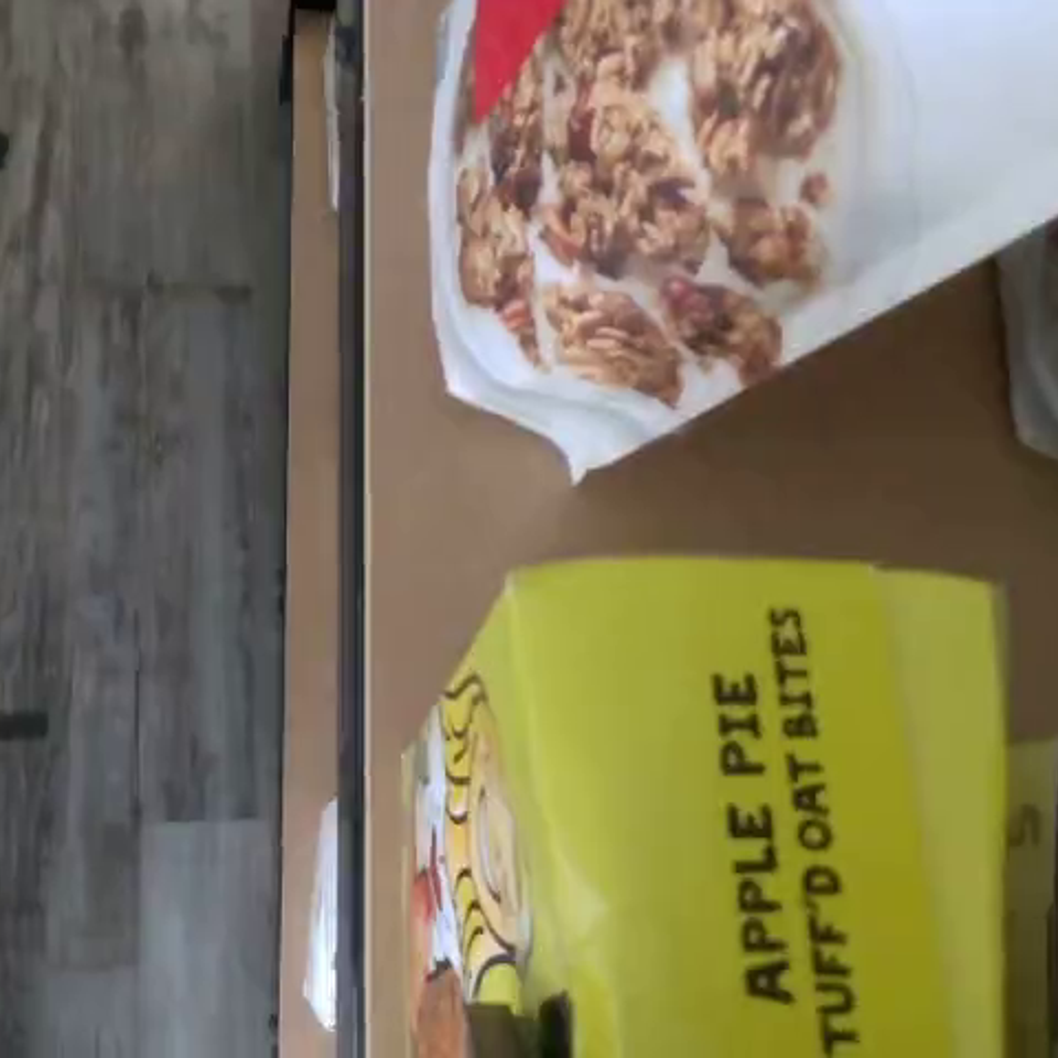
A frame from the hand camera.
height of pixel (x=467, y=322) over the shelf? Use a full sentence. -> Measured up from the shelf, pixel (x=467, y=322) is at 1 in.
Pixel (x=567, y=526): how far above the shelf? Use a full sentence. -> Pixel (x=567, y=526) is 0 in above the shelf.
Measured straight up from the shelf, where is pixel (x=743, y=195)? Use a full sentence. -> Measured up from the shelf, pixel (x=743, y=195) is at 4 in.
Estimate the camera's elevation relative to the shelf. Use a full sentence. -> The camera is 11 in above the shelf.
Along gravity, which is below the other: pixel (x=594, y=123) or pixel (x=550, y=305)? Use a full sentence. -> The one that's lower is pixel (x=550, y=305).
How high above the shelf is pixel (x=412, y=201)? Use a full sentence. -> Pixel (x=412, y=201) is 0 in above the shelf.
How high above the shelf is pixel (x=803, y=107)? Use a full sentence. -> Relative to the shelf, the height of pixel (x=803, y=107) is 5 in.
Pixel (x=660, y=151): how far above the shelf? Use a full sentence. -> Pixel (x=660, y=151) is 4 in above the shelf.
